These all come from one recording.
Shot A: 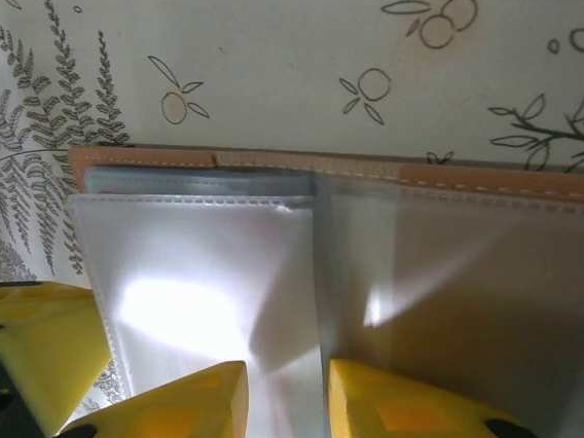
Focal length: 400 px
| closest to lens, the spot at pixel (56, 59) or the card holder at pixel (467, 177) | The card holder at pixel (467, 177) |
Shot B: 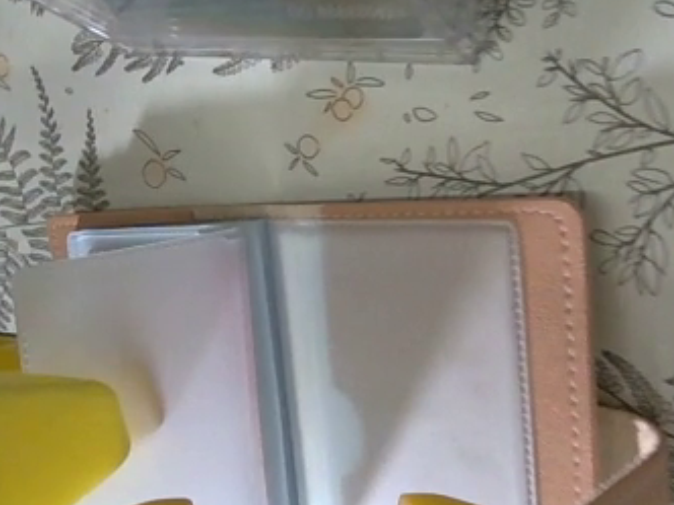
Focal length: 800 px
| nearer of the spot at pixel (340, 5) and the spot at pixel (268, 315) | The spot at pixel (340, 5) |
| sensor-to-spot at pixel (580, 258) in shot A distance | 61 millimetres |
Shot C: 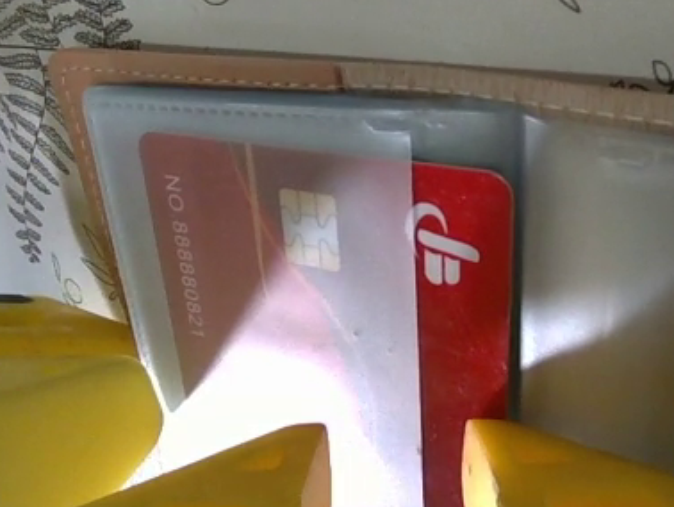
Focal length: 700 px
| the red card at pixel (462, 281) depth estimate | 89 millimetres |
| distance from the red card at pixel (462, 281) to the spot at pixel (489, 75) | 26 millimetres |
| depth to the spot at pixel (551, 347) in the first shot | 67 millimetres |
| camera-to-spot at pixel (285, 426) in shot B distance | 191 millimetres |
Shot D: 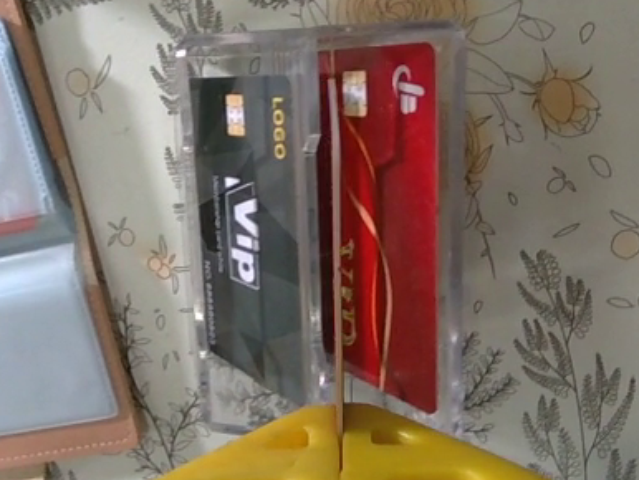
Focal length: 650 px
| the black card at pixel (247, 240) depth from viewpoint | 179 millimetres |
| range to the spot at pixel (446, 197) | 140 millimetres |
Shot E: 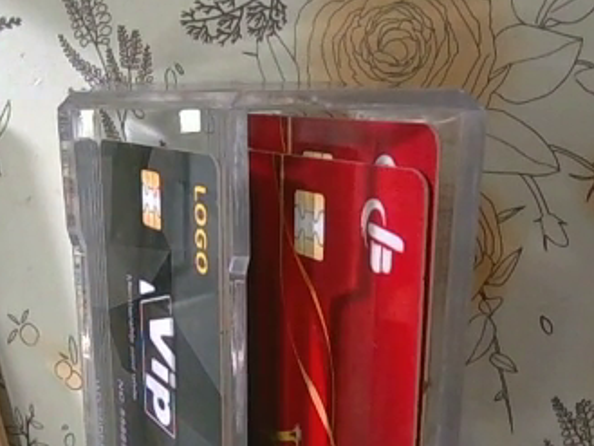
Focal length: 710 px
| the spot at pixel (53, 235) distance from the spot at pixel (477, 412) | 109 millimetres |
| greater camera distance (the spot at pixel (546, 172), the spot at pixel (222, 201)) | The spot at pixel (546, 172) |
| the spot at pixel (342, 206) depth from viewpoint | 108 millimetres |
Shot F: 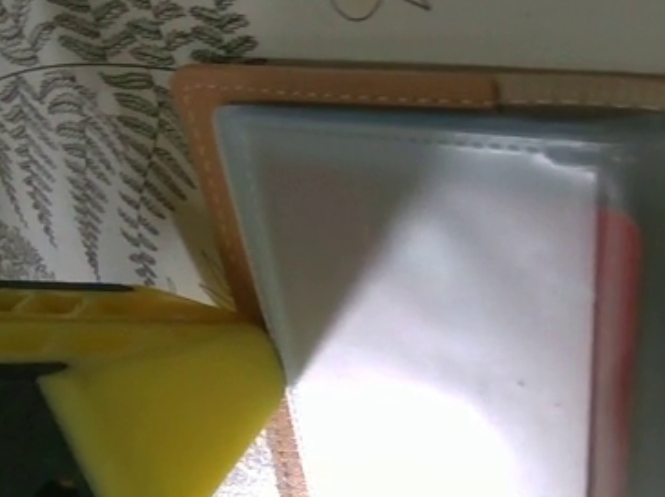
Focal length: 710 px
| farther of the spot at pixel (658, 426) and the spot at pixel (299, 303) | The spot at pixel (299, 303) |
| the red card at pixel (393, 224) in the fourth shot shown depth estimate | 151 millimetres |
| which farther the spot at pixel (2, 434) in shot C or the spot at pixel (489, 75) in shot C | The spot at pixel (2, 434) in shot C |
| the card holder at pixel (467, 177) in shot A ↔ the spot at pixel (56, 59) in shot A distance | 120 millimetres |
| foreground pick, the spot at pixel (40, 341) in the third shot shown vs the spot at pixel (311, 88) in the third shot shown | The spot at pixel (311, 88) in the third shot shown |
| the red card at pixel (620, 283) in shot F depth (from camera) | 73 millimetres |
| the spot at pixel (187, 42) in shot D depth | 193 millimetres |
